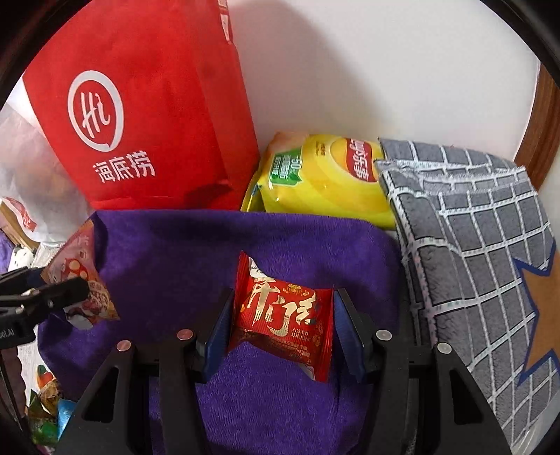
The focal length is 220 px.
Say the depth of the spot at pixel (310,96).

20.8 cm

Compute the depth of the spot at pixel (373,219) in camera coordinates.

17.6 cm

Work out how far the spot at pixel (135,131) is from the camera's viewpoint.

12.1 cm

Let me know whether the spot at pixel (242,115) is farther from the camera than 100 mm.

yes

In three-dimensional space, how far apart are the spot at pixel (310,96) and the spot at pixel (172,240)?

21.8 cm

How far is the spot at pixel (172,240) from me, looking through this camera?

19.9 cm

